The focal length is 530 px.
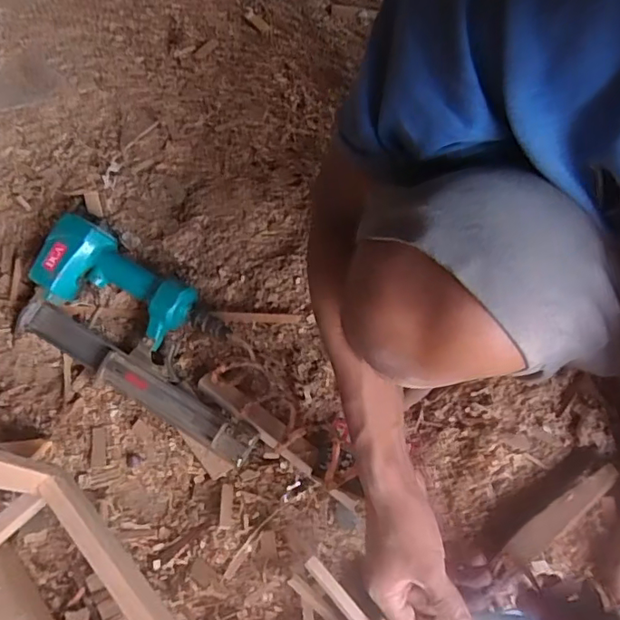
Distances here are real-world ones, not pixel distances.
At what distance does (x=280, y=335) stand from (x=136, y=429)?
0.646 feet

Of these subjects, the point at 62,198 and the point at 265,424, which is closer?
the point at 265,424

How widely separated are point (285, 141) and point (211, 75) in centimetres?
19.3

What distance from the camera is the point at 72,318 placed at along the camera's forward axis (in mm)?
675

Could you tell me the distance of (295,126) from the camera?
2.660ft

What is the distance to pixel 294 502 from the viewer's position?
1.884ft

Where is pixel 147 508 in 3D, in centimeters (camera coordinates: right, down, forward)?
(-17.8, 21.8, 58.6)

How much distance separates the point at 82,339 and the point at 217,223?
227 millimetres

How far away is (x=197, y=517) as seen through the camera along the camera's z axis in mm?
576

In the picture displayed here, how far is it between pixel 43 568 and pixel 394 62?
568mm

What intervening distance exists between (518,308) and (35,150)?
804mm

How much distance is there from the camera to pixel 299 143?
795mm

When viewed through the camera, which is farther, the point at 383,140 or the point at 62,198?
the point at 62,198

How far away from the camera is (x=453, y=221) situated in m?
0.237

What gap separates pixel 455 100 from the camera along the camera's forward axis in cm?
25.4

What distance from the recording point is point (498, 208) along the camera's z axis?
240mm

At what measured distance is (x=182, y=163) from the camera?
0.795 metres

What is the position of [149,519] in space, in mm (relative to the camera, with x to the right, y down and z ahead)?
(-174, 227, 579)

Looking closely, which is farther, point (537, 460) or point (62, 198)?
point (62, 198)

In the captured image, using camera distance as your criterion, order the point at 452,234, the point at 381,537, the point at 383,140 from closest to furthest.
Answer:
the point at 452,234
the point at 383,140
the point at 381,537

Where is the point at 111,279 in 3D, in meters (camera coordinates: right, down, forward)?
(-0.245, -0.038, 0.661)

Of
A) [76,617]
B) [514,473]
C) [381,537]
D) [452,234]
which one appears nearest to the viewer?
[452,234]

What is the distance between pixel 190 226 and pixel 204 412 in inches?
10.44
